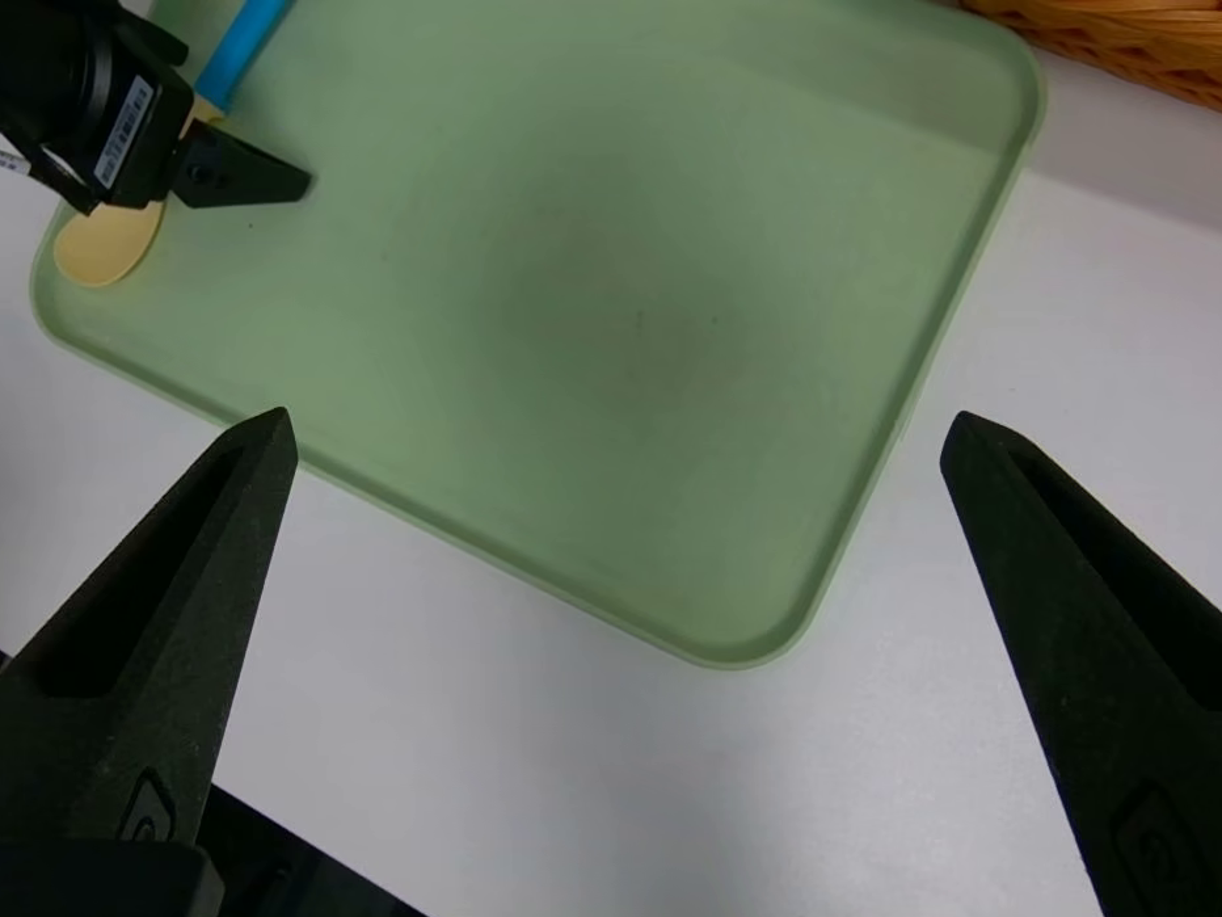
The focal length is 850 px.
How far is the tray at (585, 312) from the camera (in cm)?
37.3
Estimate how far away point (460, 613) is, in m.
0.35
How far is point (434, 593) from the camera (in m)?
0.35
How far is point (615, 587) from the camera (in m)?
0.34
